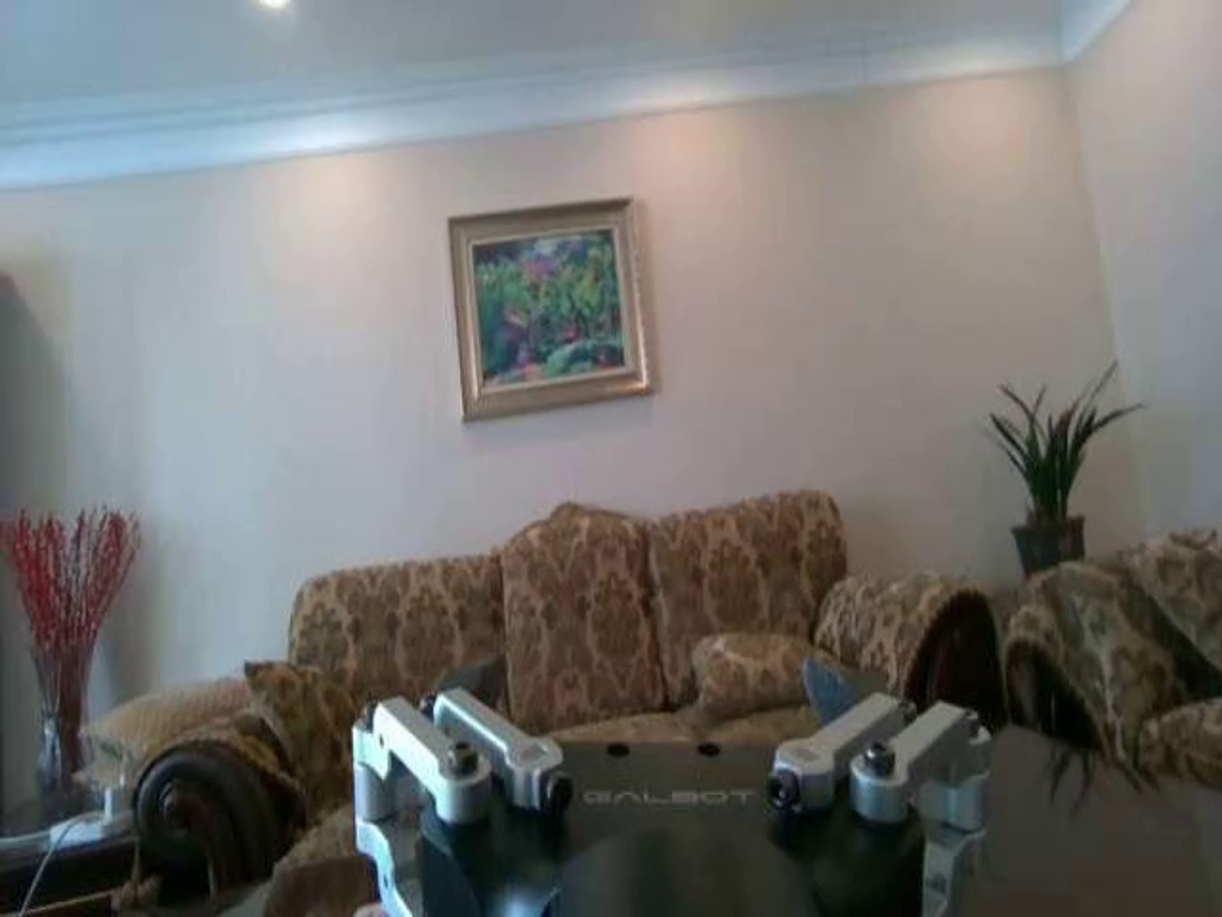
Would you mind estimating how wide the framed painting at <548, 306> is? Give it in cm. -> 77
